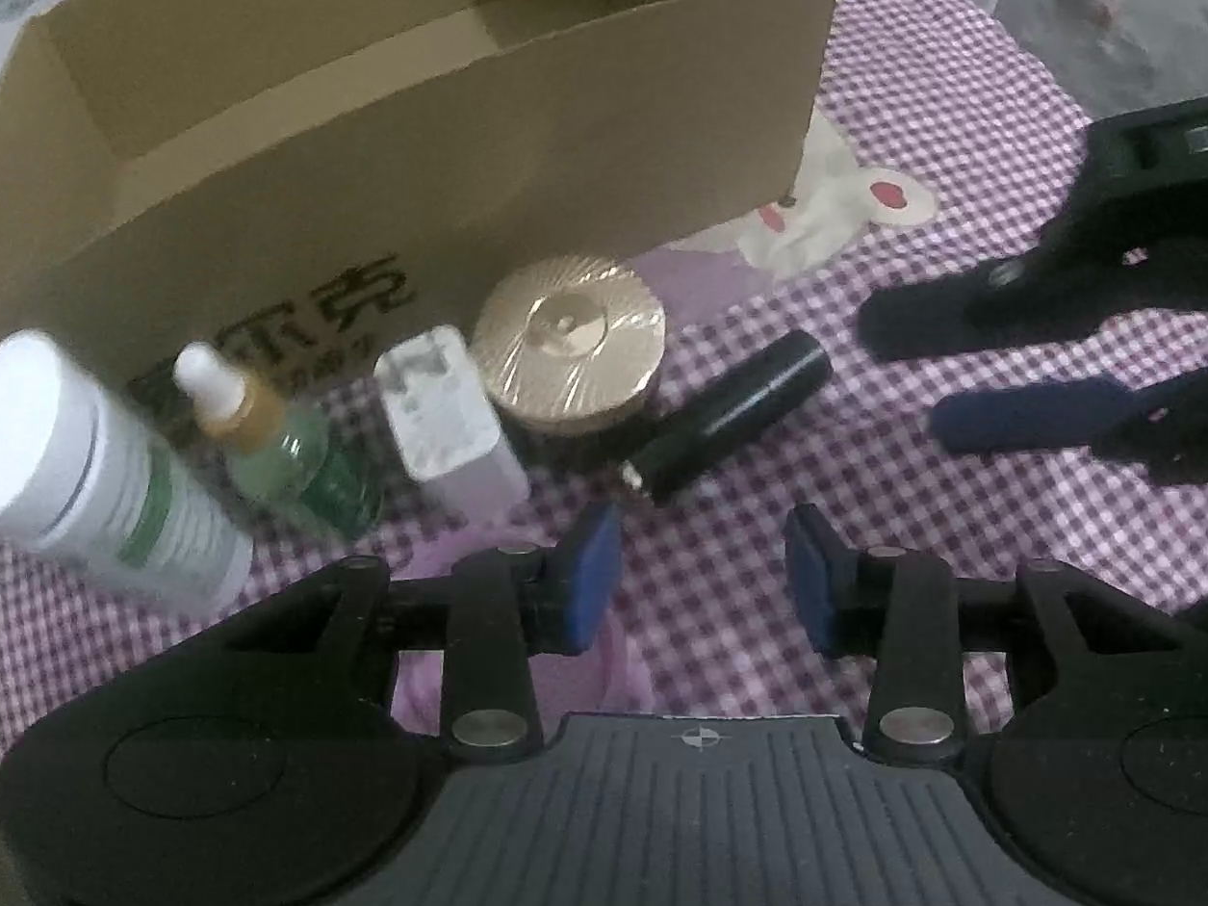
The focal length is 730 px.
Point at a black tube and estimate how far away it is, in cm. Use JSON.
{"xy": [732, 413], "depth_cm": 20.9}
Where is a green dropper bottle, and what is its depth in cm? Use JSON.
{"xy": [277, 446], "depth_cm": 15.2}
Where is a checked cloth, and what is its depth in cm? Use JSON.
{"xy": [862, 470], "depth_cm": 21.9}
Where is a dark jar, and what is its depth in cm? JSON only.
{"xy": [571, 356], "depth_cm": 19.1}
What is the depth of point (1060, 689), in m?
0.063
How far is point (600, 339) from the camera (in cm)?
19.4
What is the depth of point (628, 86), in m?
0.187
